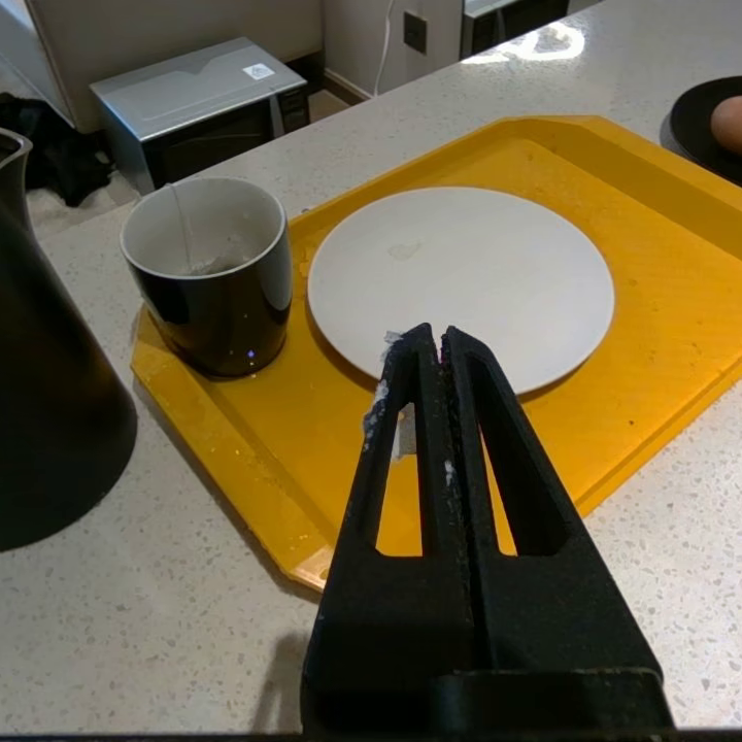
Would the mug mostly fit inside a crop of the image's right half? No
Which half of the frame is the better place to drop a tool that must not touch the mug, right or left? Right
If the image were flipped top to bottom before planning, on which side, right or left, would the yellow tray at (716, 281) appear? Right
